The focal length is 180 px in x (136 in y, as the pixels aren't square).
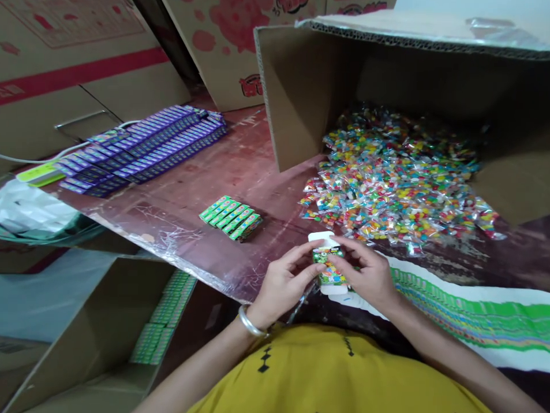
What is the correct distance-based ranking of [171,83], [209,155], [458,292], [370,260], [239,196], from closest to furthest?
[370,260] < [458,292] < [239,196] < [209,155] < [171,83]

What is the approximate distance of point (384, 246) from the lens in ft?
1.22

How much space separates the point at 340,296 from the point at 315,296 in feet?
0.15

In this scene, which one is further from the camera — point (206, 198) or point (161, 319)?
point (161, 319)

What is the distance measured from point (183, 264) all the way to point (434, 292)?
1.654ft

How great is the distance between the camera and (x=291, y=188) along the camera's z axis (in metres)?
0.50

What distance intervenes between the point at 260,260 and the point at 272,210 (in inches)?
6.32

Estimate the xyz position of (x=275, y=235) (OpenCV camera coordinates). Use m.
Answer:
(0.004, 0.090, 0.434)

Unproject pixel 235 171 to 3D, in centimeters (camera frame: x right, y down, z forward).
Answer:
(-11.0, -13.9, 56.7)

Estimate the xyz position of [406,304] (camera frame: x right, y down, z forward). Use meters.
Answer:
(0.189, 0.188, 0.233)

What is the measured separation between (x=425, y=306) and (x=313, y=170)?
481 millimetres

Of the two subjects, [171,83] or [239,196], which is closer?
[239,196]

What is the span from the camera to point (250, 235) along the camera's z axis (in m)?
0.44

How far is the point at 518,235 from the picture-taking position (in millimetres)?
338

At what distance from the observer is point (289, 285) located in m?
0.25

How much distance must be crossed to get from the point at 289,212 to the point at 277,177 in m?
0.15

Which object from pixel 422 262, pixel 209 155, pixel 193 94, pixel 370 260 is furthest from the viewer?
pixel 193 94

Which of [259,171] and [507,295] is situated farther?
[259,171]

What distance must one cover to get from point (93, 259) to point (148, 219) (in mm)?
1208

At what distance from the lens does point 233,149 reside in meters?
0.63

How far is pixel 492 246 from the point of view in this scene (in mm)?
336

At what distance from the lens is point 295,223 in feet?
1.45

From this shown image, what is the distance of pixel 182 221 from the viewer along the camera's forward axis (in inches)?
19.28
